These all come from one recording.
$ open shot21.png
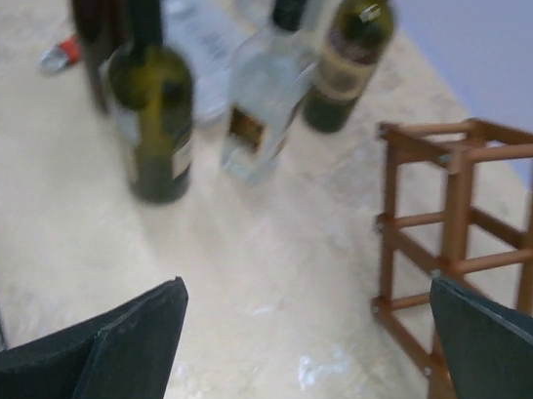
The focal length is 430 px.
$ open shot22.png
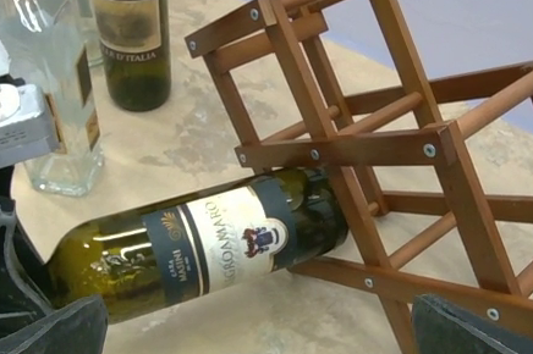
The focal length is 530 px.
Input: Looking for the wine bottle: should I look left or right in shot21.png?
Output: left
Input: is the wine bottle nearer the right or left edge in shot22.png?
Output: left
